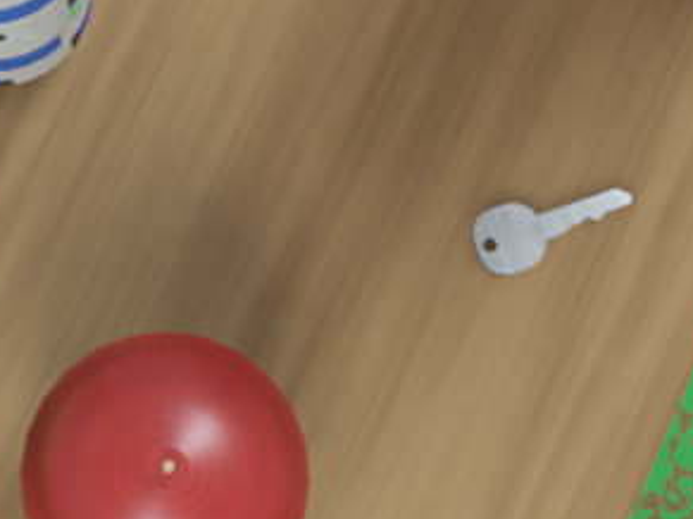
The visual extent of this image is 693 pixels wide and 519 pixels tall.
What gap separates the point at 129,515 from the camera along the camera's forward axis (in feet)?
2.015

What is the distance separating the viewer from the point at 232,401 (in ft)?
2.050

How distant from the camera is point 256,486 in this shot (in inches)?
24.48

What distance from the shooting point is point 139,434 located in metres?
0.616
